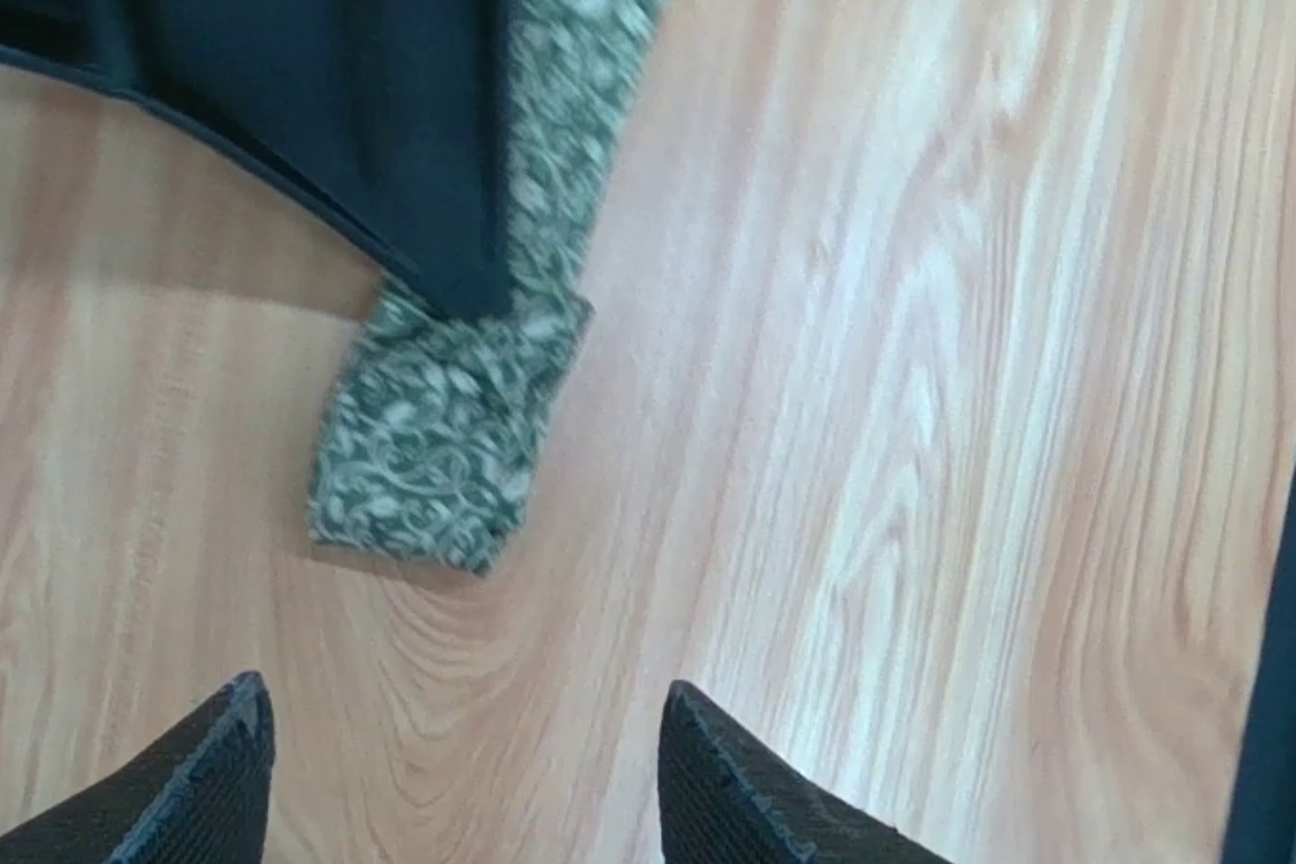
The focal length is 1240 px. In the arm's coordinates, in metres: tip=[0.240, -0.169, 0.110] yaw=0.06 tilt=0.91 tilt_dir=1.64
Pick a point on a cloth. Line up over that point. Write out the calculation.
Cloth: at (441, 403)
Spot straight below the gripper: (473, 677)
Offset right in the picture ≈ -0.007 m
Offset up in the picture ≈ 0.054 m
Picture right, in the arm's axes = (cos(yaw), sin(yaw)) = (cos(0.06), sin(0.06)) = (0.998, 0.060)
Picture up, in the arm's axes = (-sin(yaw), cos(yaw)) = (-0.060, 0.998)
Move = offset right * picture right + offset up * picture up = -0.007 * (0.998, 0.060) + 0.054 * (-0.060, 0.998) = (-0.010, 0.053) m
New position = tip + move = (0.240, -0.169) + (-0.010, 0.053) = (0.230, -0.116) m
Distance to move = sqrt((-0.010)^2 + 0.053^2) = 0.054 m
Lined up before the move (within 0.02 m)? 0.054 >= 0.02, so no
